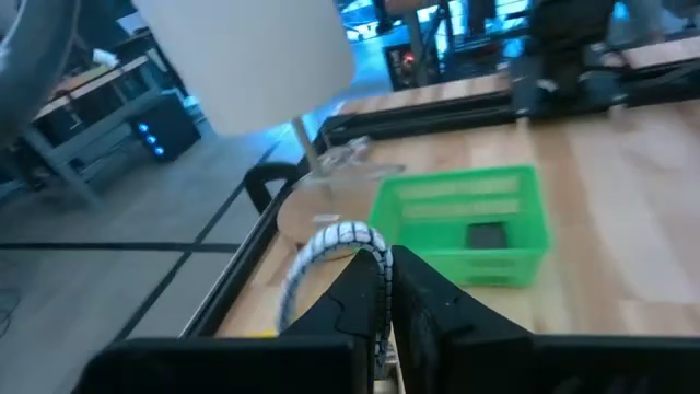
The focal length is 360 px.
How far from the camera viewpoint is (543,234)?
27.3 centimetres

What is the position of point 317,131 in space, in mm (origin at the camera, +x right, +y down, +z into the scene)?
(-62, -123, 638)

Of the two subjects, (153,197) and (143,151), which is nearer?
(153,197)

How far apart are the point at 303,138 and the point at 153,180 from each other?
126.16 inches

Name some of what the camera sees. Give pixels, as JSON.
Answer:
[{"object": "silvery ring", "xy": [340, 243]}]

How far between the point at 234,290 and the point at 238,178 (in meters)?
2.324

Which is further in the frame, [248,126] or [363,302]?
[248,126]

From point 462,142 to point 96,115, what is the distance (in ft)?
12.064

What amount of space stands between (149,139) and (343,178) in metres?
3.326

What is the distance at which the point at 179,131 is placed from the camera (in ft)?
10.965

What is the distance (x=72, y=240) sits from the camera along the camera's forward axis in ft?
8.708

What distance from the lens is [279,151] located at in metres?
2.786

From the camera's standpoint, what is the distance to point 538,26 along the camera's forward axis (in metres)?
0.422

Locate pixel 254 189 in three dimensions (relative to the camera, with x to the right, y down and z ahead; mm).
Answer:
(-155, -17, 562)

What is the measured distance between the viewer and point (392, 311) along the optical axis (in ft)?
0.304

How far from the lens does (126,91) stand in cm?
331.5

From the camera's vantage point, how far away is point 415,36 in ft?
5.538

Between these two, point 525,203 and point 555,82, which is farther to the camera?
point 555,82
